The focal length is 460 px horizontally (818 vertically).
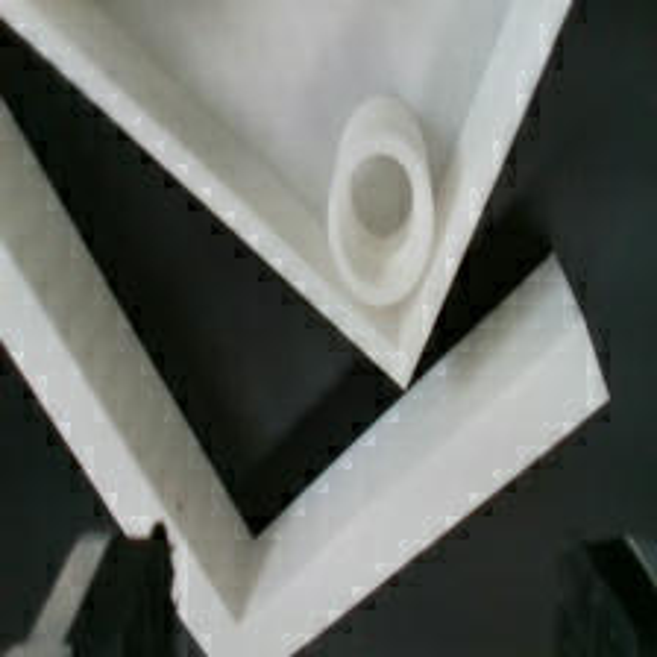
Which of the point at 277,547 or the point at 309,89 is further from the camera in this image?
the point at 277,547

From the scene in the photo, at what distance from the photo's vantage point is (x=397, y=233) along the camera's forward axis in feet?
0.561

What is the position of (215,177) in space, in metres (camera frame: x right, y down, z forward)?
(-0.038, -0.026, 0.148)

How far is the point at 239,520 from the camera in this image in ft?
0.712

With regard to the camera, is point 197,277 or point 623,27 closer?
point 623,27

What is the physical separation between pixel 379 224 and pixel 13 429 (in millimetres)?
182

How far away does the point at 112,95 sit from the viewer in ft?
0.474

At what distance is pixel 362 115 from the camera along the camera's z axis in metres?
0.156

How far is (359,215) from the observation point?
0.173 meters

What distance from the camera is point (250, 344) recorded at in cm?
19.4

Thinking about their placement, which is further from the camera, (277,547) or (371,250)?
(277,547)

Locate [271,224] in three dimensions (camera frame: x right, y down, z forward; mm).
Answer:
(-20, -18, 153)

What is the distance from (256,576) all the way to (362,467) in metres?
0.058

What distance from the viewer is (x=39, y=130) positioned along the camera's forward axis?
176 mm

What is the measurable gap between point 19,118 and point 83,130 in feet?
0.083

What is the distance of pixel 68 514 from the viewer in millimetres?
232

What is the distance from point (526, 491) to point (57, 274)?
0.638 ft

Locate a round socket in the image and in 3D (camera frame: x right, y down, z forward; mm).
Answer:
[382,192], at (18, -27, 171)
